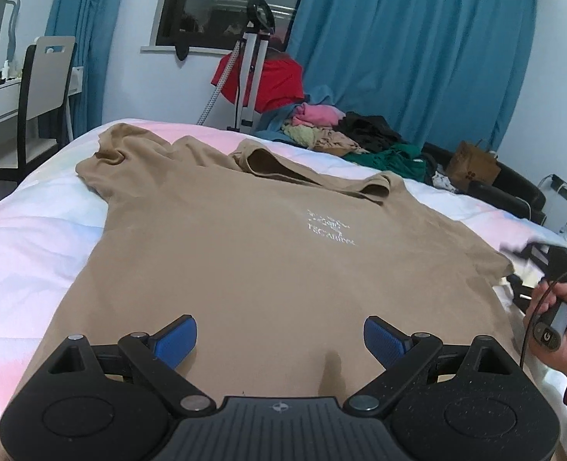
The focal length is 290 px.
Looking through the camera, the surface at (100,99) is about 1.353 metres away.
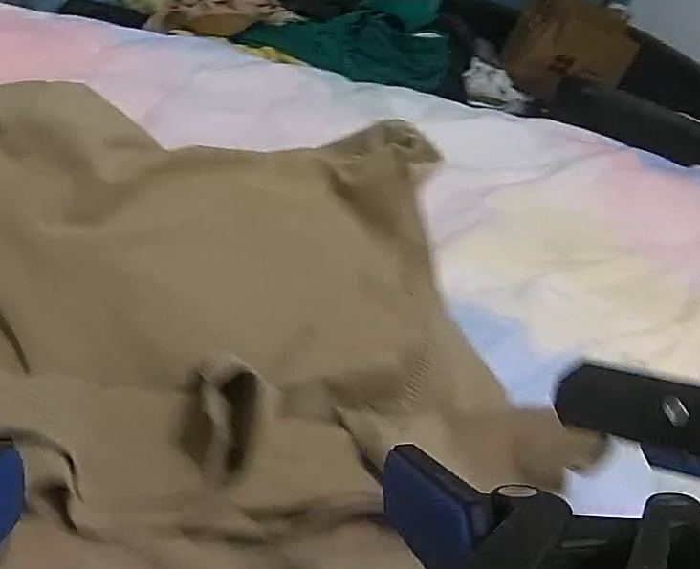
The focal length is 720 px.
Looking through the camera, the surface at (36,324) is about 0.254 metres away.
